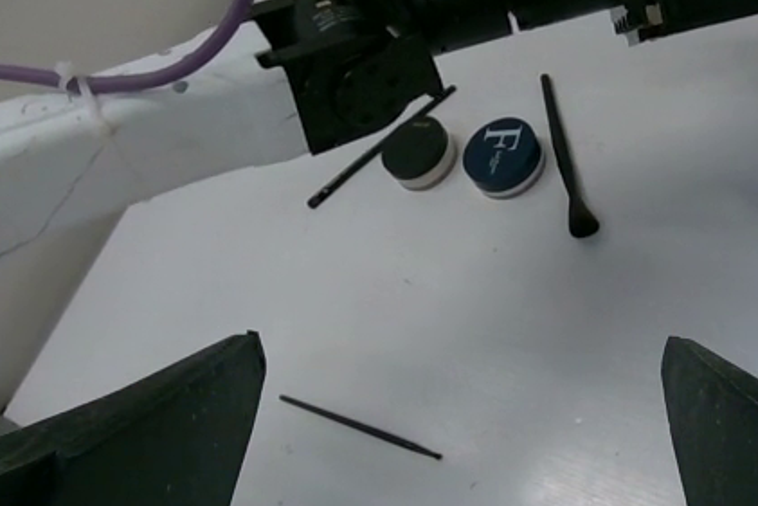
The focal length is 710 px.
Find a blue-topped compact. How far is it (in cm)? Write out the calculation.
Position in the image: (503, 159)
Edges: (468, 177), (537, 139)
Size in pixels = sqrt((537 - 468)^2 + (177 - 139)^2) = 79 px
Real size ≈ 6.3 cm
Distance = focal length * real size / size in pixels = 710 * 6.3 / 79 = 56.6 cm
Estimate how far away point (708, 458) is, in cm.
11.9
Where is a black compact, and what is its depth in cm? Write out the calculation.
Position in the image: (420, 155)
Edges: (396, 177), (444, 129)
Size in pixels = sqrt((444 - 396)^2 + (177 - 129)^2) = 68 px
Real size ≈ 5.9 cm
Distance = focal length * real size / size in pixels = 710 * 5.9 / 68 = 61.6 cm
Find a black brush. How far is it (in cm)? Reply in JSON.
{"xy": [564, 166], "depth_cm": 55.2}
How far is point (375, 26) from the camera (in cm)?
34.4
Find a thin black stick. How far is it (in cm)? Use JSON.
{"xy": [368, 159], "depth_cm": 66.4}
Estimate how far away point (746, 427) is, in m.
0.101
